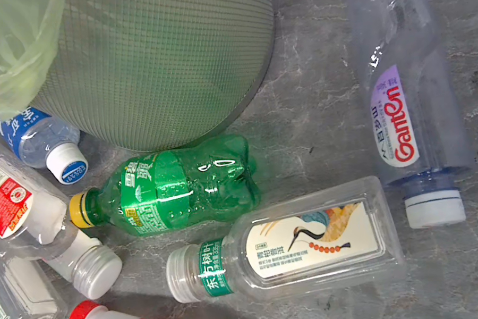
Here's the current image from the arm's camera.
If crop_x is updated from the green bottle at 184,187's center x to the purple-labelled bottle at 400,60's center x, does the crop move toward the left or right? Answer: right
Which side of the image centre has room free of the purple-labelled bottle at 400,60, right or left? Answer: left
